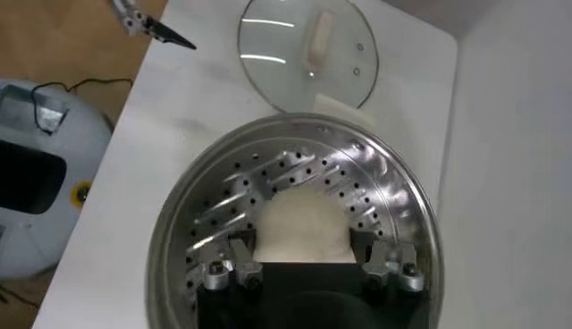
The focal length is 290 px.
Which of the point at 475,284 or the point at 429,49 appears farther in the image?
the point at 429,49

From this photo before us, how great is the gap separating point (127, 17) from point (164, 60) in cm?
18.6

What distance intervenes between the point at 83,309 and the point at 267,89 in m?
0.419

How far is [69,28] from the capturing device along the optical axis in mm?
1108

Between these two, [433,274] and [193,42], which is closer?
[433,274]

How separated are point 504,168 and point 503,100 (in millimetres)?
125

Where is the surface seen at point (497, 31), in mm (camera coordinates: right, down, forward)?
(398, -256, 555)

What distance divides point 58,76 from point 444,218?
1.333 metres

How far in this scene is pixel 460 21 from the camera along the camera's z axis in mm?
667

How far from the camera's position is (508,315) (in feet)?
1.311

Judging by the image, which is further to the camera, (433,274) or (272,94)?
(272,94)

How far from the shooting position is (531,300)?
1.243 ft

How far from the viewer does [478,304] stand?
1.455ft

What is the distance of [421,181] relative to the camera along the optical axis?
1.858 ft

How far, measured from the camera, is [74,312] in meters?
0.385

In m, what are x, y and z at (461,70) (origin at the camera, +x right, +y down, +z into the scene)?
(0.368, -0.204, 0.619)

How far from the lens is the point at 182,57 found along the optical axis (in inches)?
18.77
